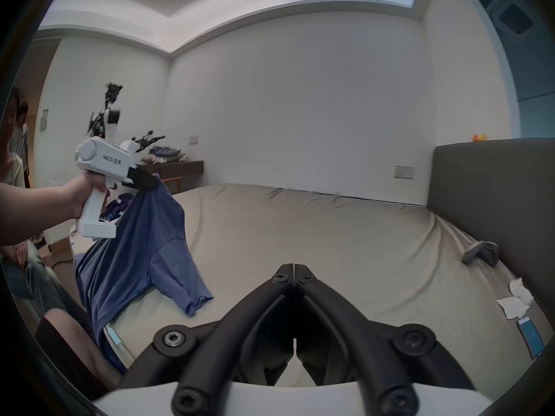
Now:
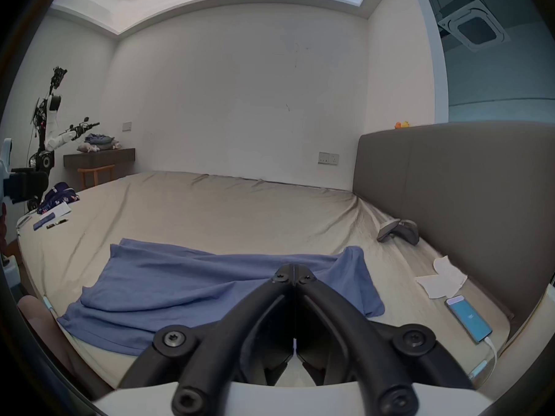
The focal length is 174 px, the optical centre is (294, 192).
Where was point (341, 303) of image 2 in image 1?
on the gripper
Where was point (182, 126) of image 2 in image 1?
[251, 138]
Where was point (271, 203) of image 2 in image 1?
[358, 222]
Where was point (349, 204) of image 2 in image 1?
[430, 223]
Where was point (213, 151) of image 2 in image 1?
[284, 164]
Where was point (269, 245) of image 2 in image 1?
[376, 272]
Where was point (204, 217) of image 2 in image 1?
[296, 239]
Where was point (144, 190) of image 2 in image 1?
[217, 204]
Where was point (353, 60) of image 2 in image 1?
[417, 68]
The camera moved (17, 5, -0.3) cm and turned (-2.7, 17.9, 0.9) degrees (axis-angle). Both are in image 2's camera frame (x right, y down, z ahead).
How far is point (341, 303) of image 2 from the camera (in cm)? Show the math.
In image 1: it moves with the camera, so can't triangulate
Depth by eye ≈ 6.5 cm
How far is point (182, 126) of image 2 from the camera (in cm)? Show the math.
In image 1: (251, 138)
Lens distortion: too large to triangulate
Depth by eye ≈ 132.3 cm
